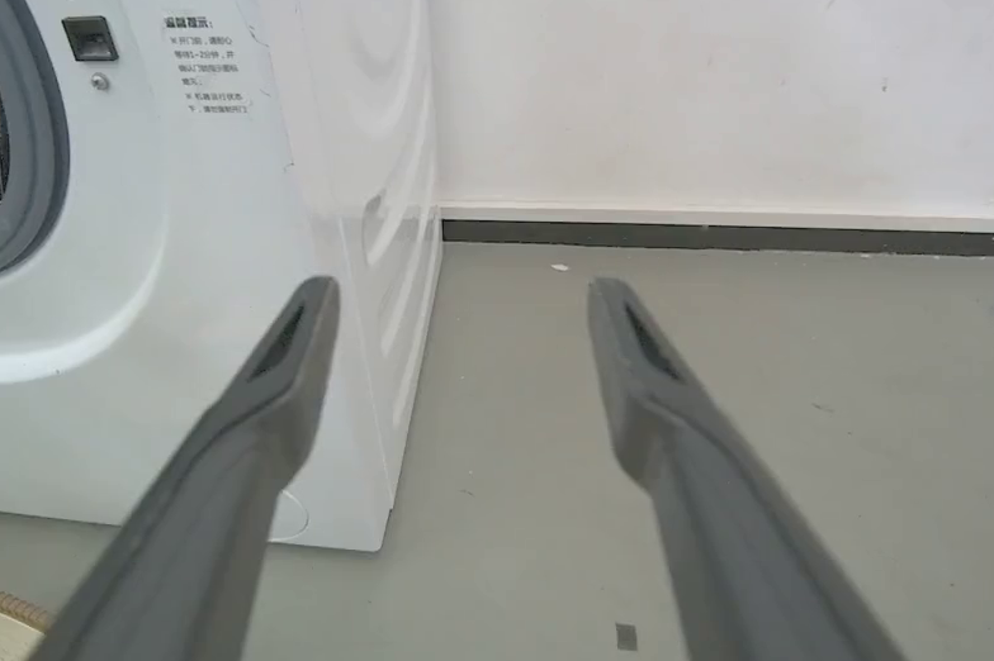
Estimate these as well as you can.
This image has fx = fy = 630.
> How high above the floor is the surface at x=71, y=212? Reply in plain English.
The surface at x=71, y=212 is 37.6 centimetres above the floor.
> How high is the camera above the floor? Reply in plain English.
The camera is 57.7 centimetres above the floor.
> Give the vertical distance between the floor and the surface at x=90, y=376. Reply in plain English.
Measured up from the floor, the surface at x=90, y=376 is at 25.1 centimetres.
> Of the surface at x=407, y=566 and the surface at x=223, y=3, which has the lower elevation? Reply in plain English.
Of the surface at x=407, y=566 and the surface at x=223, y=3, the surface at x=407, y=566 is lower.
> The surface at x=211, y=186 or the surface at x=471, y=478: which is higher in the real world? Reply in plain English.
The one that's higher is the surface at x=211, y=186.
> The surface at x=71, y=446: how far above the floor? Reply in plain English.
Measured up from the floor, the surface at x=71, y=446 is at 16.1 centimetres.
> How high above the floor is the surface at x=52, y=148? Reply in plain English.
The surface at x=52, y=148 is 42.1 centimetres above the floor.
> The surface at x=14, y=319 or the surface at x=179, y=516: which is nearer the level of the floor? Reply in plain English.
The one that's lower is the surface at x=14, y=319.
